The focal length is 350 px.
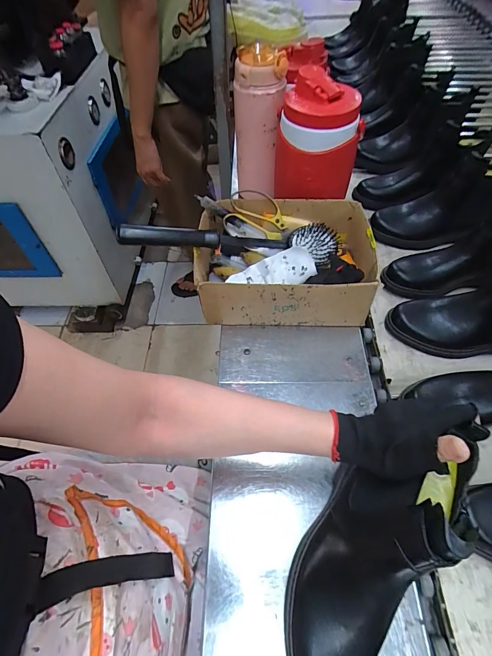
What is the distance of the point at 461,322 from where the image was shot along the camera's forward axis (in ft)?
1.811

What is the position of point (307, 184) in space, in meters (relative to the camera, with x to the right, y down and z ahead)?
(0.112, -0.261, 0.630)

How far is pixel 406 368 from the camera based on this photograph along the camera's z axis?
21.92 inches

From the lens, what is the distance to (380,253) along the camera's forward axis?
2.309 ft

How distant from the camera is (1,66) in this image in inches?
37.07

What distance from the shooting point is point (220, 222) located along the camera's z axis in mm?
622

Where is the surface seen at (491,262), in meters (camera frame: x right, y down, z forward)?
(0.411, -0.109, 0.580)

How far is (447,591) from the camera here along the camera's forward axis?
39.4 centimetres

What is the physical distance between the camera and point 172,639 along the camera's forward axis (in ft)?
1.151

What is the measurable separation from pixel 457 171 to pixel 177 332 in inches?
44.53

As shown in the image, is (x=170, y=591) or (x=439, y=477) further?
(x=170, y=591)

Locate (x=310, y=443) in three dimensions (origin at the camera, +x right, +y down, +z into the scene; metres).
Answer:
(0.062, 0.110, 0.331)

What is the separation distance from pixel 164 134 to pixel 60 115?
0.961 ft

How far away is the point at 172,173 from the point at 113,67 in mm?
406

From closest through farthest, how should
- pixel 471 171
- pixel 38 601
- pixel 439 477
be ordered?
pixel 38 601, pixel 439 477, pixel 471 171

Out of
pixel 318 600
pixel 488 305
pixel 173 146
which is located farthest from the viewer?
pixel 173 146

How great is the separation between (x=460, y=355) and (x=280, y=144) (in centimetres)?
47.9

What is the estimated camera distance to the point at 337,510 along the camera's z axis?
14.41 inches

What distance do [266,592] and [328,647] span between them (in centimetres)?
48.4

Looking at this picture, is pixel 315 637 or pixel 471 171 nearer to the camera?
pixel 315 637

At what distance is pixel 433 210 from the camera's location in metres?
0.677

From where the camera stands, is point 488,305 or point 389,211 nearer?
point 488,305

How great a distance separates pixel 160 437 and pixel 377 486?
0.695 ft
